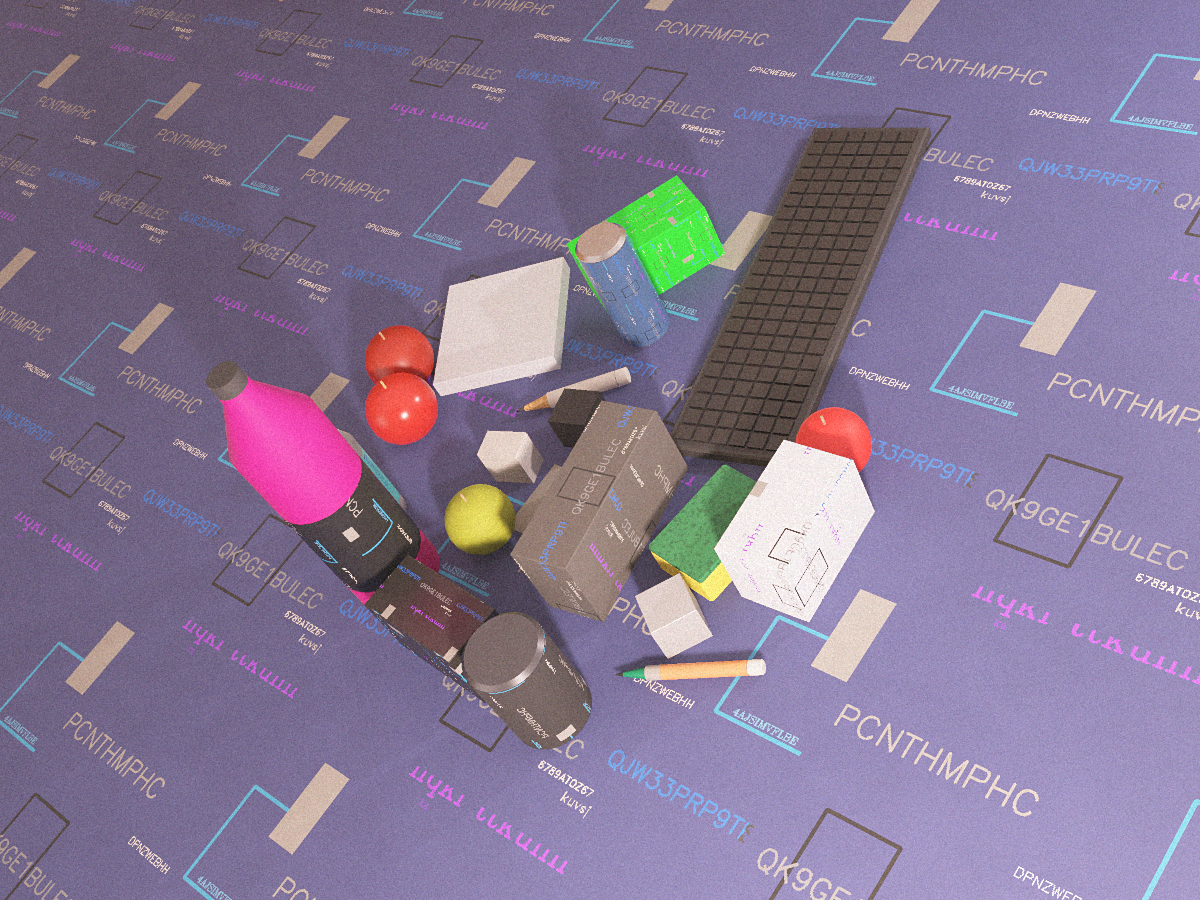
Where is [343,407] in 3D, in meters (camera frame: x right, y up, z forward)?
(-0.283, 0.047, 1.604)

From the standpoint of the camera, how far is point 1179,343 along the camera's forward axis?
1236mm

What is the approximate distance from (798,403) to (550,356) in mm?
287

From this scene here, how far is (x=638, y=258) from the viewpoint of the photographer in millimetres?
1420

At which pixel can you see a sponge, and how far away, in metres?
[702,533], 1.260 metres

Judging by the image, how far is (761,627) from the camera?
122.3 cm

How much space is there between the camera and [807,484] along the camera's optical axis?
3.924 ft

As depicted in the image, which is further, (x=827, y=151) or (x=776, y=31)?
(x=776, y=31)

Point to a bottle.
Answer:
(316, 481)

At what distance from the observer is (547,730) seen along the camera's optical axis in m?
1.20

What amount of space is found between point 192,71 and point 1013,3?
49.37 inches

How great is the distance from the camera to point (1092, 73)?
4.840 feet

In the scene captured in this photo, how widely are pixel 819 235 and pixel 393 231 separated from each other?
1.858 feet

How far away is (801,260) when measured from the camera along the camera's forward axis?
144.6cm

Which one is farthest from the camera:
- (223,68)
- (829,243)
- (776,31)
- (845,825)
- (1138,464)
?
(223,68)

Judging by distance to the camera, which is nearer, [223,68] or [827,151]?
[827,151]

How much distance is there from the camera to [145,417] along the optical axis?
173.2 cm

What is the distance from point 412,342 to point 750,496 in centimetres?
48.3

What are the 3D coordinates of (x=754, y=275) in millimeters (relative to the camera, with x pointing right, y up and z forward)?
(155, 175, 1459)
